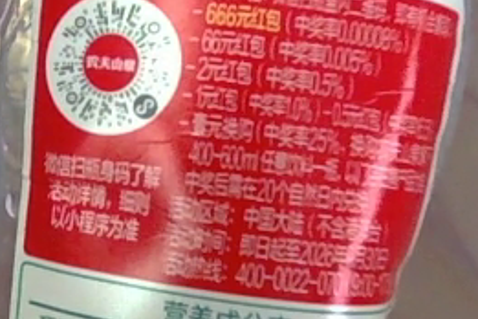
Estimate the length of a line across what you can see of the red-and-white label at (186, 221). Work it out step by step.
Actual size ≈ 3.7 cm
Edge pixels: (23, 208), (410, 241)
Size in pixels = √((410 − 23)² + (241 − 208)²) = 388 px
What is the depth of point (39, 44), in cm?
6.7
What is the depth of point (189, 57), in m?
0.06
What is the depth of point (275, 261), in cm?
6.4
